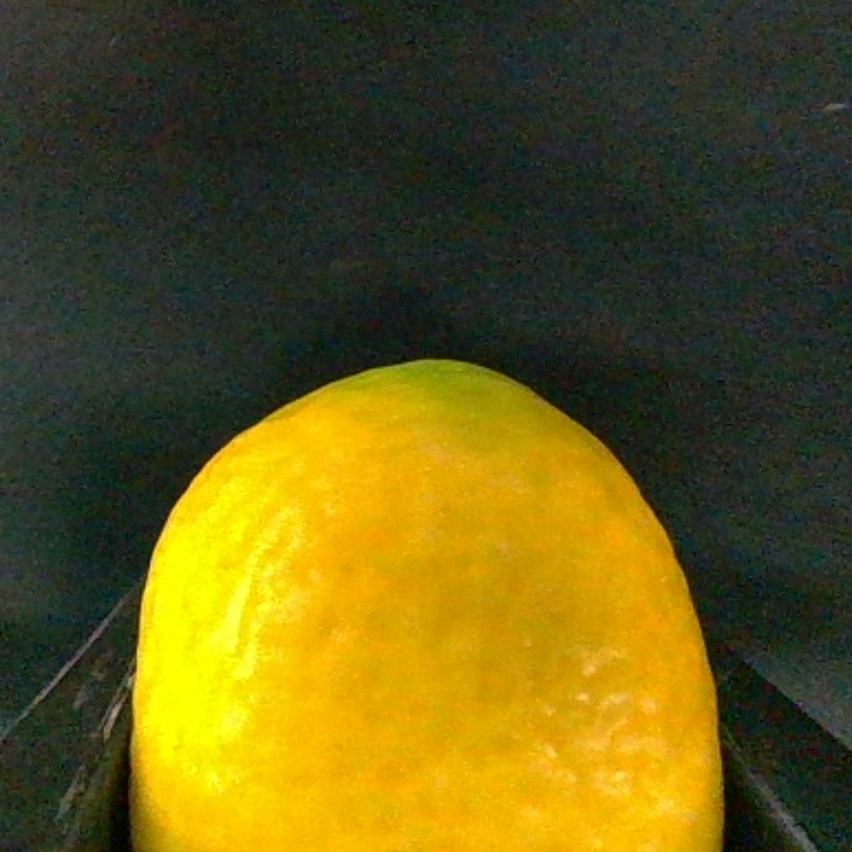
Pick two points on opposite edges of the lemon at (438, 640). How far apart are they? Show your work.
Physical size ≈ 4.5 cm
Edges: (140, 640), (700, 640)
Size in the image = 700 - 140 = 560 px
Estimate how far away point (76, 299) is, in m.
0.13
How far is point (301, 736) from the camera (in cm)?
6.2
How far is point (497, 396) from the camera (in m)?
0.08
